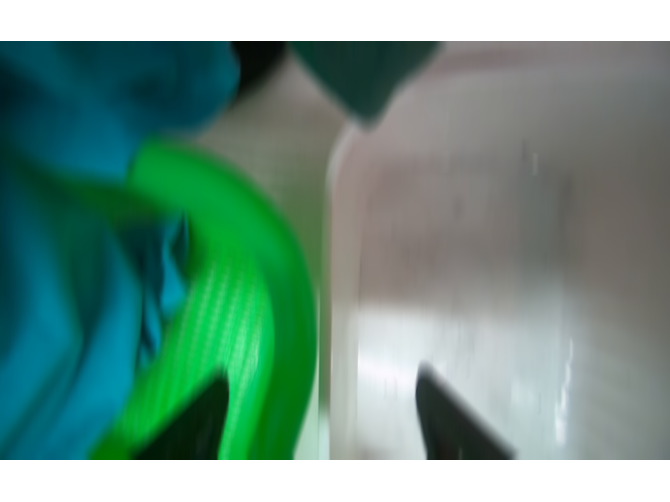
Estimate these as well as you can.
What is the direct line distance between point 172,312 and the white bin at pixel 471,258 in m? 0.220
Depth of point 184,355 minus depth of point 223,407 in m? 0.098
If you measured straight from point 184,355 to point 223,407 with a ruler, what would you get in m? 0.124
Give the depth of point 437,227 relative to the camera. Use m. 0.161
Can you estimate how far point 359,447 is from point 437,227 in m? 0.159
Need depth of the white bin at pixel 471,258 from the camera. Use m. 0.158
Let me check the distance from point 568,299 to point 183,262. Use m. 0.262
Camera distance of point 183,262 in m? 0.171
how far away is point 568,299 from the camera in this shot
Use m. 0.150
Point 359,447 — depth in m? 0.173
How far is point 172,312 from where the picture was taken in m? 0.179
